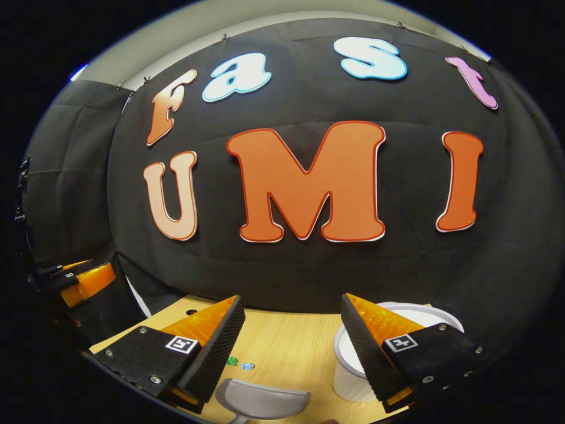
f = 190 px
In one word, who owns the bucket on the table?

Unknown; the photo can't tell me.

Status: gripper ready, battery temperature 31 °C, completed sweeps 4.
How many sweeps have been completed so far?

The status says 4 sweeps have been completed.

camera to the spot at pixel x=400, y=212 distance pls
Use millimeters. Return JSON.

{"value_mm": 345}

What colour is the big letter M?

Orange with a darker red edge.

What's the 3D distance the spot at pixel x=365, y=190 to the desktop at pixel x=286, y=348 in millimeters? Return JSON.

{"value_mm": 525}

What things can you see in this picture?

I can see large cut-out letters on a black cloth, a wooden table, a bucket, a scoop like a dustpan, a few small bits and the gripper's fingers.

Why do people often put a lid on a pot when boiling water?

A lid traps the heat, so the water boils sooner.

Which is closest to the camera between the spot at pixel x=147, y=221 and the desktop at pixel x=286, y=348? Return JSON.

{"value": "desktop at pixel x=286, y=348"}

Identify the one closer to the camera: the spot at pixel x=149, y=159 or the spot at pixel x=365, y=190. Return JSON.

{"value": "spot at pixel x=365, y=190"}

